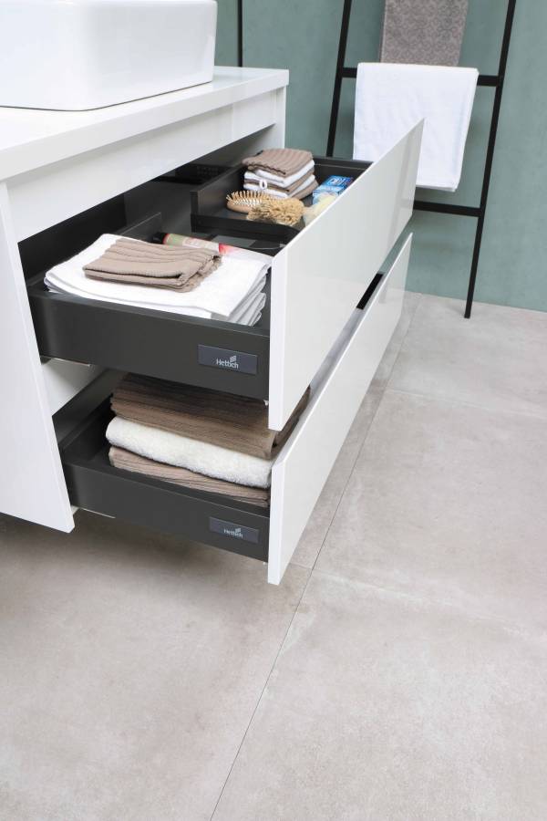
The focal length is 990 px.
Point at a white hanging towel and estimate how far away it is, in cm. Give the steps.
Position in the image: (410, 106)
Edge pixels: (357, 77), (464, 148)
Apparent span = sqrt((464 - 357)**2 + (148 - 77)**2) = 128 px
Physical span ~ 39.1 cm
Depth = focal length * physical span / apparent span = 990 * 39.1 / 128 = 302.4 cm
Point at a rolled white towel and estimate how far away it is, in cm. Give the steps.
Position in the image: (189, 452)
Edge pixels: (107, 429), (269, 476)
Apparent span = sqrt((269 - 107)**2 + (476 - 429)**2) = 169 px
Physical span ~ 31.4 cm
Depth = focal length * physical span / apparent span = 990 * 31.4 / 169 = 183.9 cm
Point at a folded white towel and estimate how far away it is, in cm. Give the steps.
Position in the image: (193, 303)
Edge pixels: (46, 279), (261, 290)
Apparent span = sqrt((261 - 46)**2 + (290 - 279)**2) = 215 px
Physical span ~ 36.9 cm
Depth = focal length * physical span / apparent span = 990 * 36.9 / 215 = 169.9 cm
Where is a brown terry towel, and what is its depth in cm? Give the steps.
Position in the image: (202, 414)
Edge pixels: (113, 394), (288, 434)
Apparent span = sqrt((288 - 113)**2 + (434 - 394)**2) = 180 px
Physical span ~ 33.7 cm
Depth = focal length * physical span / apparent span = 990 * 33.7 / 180 = 185.3 cm
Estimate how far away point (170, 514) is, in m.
1.822
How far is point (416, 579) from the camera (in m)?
2.162
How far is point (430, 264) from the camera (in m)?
3.586
